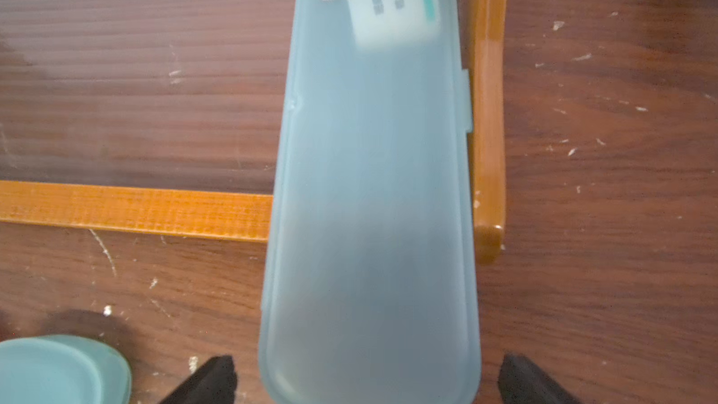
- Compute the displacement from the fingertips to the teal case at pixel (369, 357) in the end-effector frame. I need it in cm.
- Right 0.5 cm / up 0.5 cm / forward 0.2 cm.
